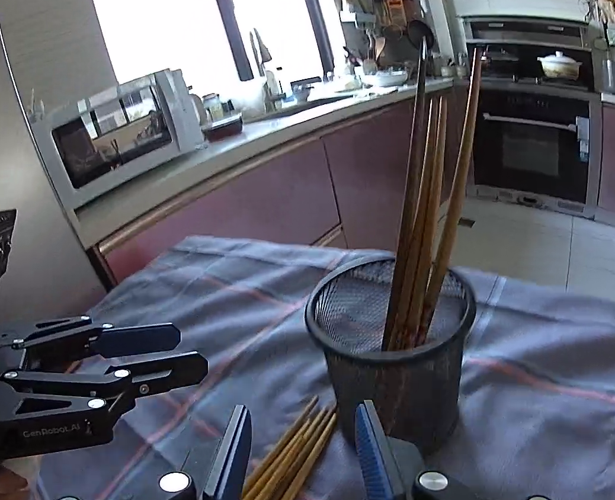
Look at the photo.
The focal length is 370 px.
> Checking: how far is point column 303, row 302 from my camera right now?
approx. 35.5 cm
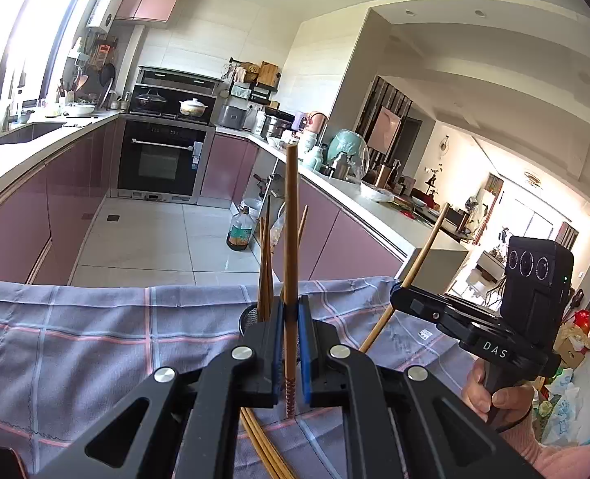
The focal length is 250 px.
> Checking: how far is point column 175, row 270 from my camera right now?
approx. 144.3 cm
